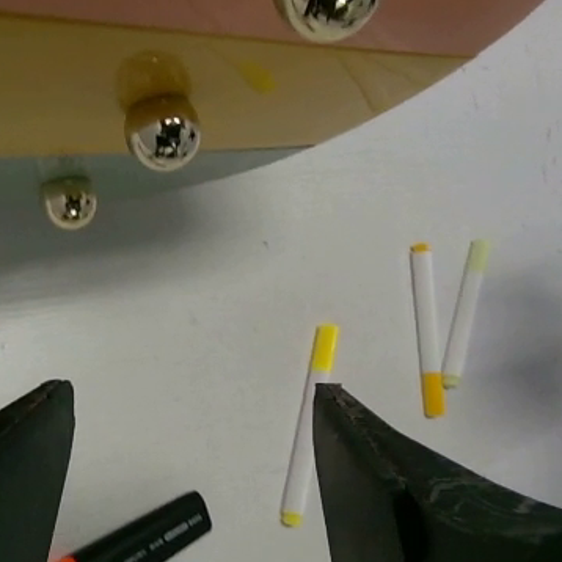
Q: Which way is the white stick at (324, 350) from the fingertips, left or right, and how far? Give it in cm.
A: 7.3 to the right
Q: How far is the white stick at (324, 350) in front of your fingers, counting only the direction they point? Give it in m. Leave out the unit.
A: 0.149
